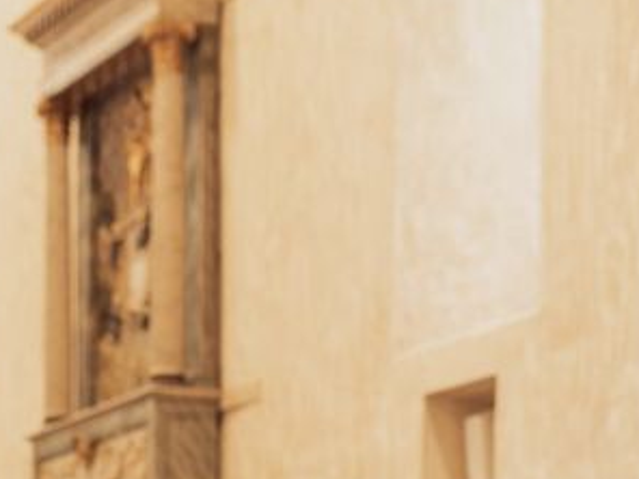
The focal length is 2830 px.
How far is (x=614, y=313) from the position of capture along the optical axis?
14.7m

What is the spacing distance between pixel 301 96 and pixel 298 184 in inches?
23.1

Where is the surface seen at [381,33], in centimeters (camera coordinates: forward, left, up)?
(1765, -38, 128)

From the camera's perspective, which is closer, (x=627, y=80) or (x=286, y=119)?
(x=627, y=80)

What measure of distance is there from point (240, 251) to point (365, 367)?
89.0 inches

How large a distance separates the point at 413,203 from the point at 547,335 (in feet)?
7.07

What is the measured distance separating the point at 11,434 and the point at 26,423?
1.77 feet

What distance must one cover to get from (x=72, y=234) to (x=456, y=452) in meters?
6.23

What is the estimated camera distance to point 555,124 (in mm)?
15520

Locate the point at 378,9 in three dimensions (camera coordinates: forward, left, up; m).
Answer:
(17.70, -0.37, 1.43)

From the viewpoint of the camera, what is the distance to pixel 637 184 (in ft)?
47.9

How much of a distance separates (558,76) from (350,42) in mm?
2775

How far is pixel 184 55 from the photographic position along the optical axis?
20.2m

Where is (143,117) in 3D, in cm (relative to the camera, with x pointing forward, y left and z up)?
(2092, 130, 90)

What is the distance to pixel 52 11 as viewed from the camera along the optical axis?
22.0 m

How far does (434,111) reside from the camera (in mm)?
17400

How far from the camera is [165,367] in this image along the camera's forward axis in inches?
774

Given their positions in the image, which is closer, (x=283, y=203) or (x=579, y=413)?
(x=579, y=413)

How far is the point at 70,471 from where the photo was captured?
21.2 m

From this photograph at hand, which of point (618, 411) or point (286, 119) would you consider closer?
point (618, 411)

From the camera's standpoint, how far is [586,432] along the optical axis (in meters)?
14.9
